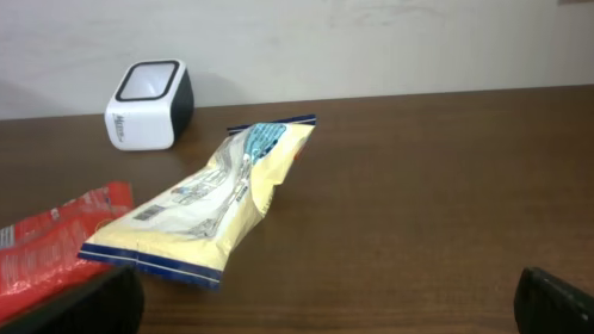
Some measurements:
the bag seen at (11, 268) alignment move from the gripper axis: left 24.8 centimetres, down 14.2 centimetres
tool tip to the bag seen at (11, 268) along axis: 15.8 centimetres
